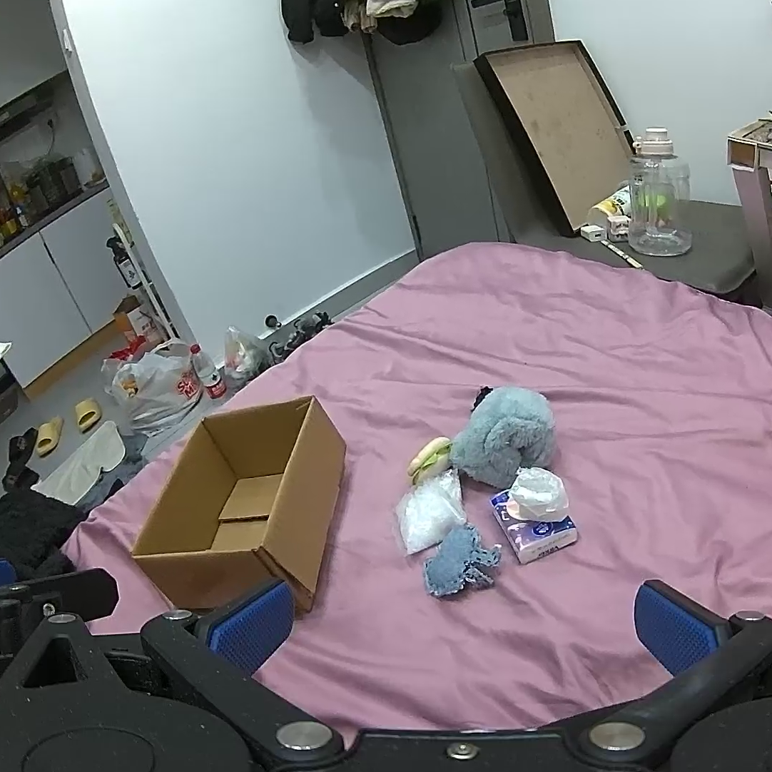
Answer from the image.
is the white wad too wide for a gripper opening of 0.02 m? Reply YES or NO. YES
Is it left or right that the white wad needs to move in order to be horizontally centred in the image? left
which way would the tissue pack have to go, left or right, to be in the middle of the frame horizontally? left
